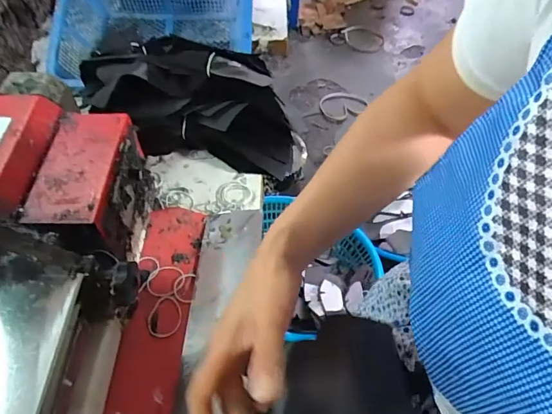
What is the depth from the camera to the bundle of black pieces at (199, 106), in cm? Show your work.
Edges: (81, 79), (287, 118)
Actual size parallel to the image plane ≈ 35.9 cm
Size in the image = sqrt((287 - 81)^2 + (118 - 79)^2) = 210 px
Focal length ≈ 430 px
Depth = focal length * actual size / size in the image = 430 * 35.9 / 210 = 73.5 cm
